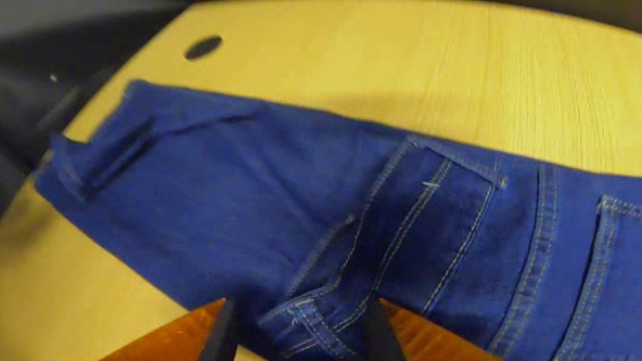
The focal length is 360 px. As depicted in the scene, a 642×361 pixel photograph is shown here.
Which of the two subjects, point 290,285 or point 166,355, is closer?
point 166,355

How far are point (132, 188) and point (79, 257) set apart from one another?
0.098 meters

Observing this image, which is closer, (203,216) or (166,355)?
(166,355)

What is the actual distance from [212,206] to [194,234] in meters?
0.027

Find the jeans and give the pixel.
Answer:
(466,221)

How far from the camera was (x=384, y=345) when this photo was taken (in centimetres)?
11.3

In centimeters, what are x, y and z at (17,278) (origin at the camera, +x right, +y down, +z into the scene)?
(-34.5, 13.6, 26.9)

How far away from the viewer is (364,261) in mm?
180

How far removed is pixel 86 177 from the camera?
10.47 inches

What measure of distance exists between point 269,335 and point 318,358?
0.098 feet

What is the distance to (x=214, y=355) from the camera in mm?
101

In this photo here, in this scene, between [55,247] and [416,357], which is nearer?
[416,357]

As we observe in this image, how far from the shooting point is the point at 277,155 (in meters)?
0.246

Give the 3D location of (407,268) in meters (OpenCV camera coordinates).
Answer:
(0.045, 0.052, 0.171)

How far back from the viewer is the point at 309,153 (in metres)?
0.239

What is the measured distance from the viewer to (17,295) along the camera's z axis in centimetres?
25.5

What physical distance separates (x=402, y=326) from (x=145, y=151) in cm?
27.6

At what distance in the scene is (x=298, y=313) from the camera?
16.5 cm
